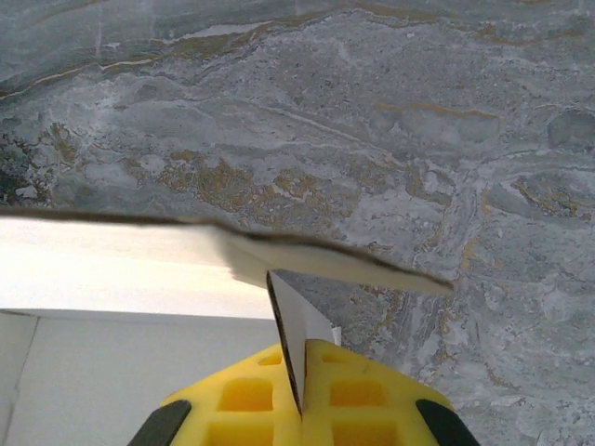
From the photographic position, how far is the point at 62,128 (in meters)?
0.242

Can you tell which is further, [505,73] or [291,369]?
[505,73]

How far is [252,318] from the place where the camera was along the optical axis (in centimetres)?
20.5

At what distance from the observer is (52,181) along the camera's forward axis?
0.240 meters

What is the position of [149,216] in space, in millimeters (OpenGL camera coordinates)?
(-92, 4, -222)

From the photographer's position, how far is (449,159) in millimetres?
199

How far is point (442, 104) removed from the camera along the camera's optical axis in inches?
7.94

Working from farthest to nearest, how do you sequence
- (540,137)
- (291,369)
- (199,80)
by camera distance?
1. (199,80)
2. (540,137)
3. (291,369)

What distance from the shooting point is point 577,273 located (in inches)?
7.23

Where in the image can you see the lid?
(112,265)

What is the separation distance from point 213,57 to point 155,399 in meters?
0.211

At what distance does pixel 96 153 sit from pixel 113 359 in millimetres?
131

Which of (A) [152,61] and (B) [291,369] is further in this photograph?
(A) [152,61]

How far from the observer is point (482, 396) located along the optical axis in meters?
0.187

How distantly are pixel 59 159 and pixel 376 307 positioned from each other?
225 millimetres

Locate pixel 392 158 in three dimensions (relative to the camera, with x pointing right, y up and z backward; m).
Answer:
(0.053, 0.037, -0.204)

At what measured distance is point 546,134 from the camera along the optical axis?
191mm

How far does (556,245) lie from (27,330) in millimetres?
309
